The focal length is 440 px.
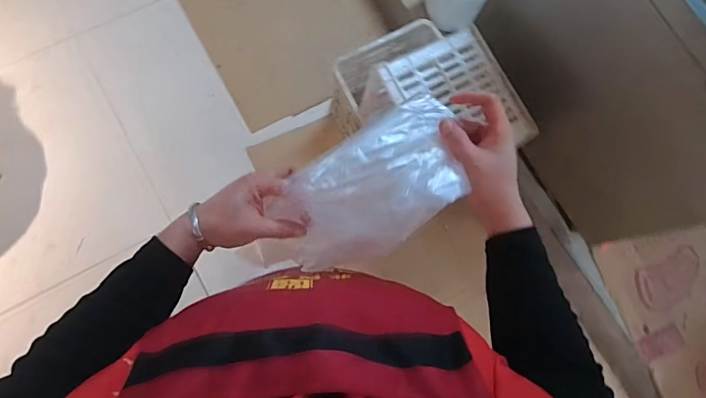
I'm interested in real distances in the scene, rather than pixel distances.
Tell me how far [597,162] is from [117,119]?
1523 mm

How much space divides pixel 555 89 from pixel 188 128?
1.181 metres

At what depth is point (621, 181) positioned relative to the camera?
1.171 metres

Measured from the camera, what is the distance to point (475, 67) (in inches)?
46.04

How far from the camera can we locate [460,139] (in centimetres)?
46.6

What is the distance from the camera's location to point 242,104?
5.282 feet

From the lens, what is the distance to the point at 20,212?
1466mm

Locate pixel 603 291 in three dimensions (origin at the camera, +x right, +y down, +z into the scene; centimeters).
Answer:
(77.2, 28.4, 136.3)

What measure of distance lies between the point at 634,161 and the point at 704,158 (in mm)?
199

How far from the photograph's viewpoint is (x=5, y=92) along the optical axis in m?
1.546

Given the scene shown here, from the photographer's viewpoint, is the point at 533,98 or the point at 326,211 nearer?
the point at 326,211

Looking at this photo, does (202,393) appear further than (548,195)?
No

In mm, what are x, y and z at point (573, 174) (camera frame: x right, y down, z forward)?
(649, -72, 1303)

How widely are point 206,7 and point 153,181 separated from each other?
2.230 ft

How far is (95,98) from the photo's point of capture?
1.522 metres

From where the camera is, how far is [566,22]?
106.7cm

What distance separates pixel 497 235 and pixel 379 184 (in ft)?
0.487

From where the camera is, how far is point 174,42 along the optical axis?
5.290 ft

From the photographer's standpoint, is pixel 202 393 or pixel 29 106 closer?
pixel 202 393

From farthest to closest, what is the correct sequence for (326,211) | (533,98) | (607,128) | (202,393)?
1. (533,98)
2. (607,128)
3. (326,211)
4. (202,393)

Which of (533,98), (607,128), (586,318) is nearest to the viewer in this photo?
(607,128)

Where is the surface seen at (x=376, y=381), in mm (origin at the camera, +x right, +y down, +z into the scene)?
(15, 119, 290)

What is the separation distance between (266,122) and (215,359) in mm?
1382
